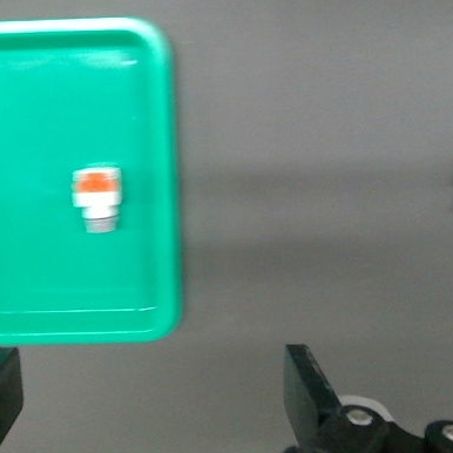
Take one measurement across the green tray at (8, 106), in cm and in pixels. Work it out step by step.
Real size ≈ 33.3 cm
Opposite edges: (26, 22), (37, 343)
Apparent size = √((37 − 26)² + (343 − 22)²) = 321 px
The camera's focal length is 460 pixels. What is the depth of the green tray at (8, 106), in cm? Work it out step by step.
Distance from the camera = focal length × real size ÷ apparent size = 460 × 33.3 ÷ 321 = 47.7 cm
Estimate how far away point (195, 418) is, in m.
0.559
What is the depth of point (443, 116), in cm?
45.7
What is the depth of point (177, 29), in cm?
43.6
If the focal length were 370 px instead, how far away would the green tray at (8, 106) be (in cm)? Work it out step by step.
Distance from the camera = focal length × real size ÷ apparent size = 370 × 33.3 ÷ 321 = 38.4 cm
